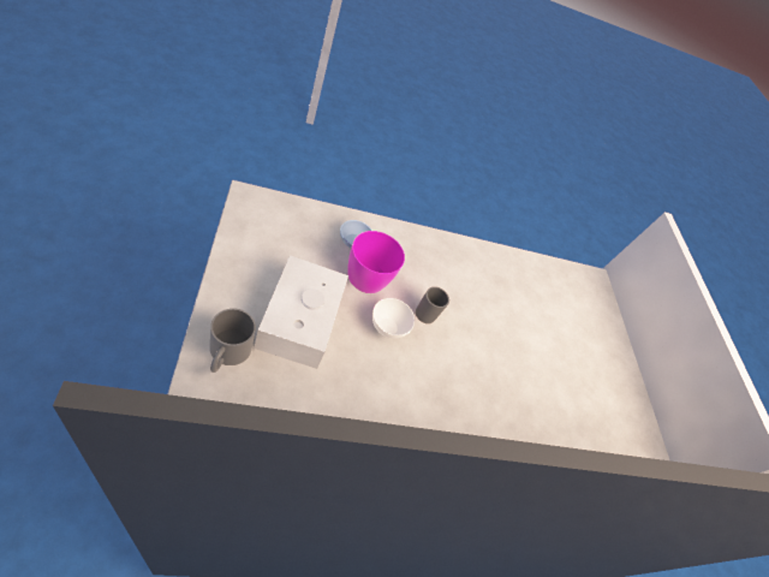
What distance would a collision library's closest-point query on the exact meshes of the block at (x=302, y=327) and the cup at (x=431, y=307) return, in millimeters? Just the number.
170

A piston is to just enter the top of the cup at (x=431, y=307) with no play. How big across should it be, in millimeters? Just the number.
48

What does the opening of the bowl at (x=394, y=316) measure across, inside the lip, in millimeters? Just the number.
88

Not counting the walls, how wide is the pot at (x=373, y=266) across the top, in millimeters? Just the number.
113

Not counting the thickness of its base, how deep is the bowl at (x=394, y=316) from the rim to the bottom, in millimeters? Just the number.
42

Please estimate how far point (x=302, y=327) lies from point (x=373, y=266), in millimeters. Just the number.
280

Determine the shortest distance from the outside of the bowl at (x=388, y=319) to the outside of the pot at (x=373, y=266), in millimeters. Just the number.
32

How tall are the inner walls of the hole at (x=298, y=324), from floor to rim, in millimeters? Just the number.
9

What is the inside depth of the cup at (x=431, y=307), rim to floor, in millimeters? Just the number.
67

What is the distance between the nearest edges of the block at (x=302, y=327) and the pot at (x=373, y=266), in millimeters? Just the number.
28

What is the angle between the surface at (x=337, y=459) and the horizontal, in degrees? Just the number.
90

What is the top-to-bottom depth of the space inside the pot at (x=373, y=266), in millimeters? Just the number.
90

